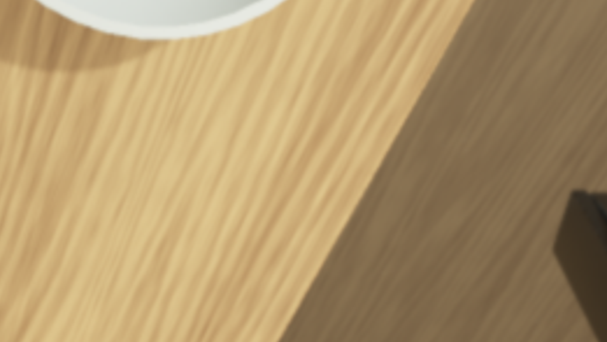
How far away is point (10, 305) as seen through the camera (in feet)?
0.950

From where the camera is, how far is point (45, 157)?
0.258m

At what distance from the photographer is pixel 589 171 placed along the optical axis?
1.371 m

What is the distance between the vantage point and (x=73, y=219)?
10.71 inches

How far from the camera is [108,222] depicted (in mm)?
274
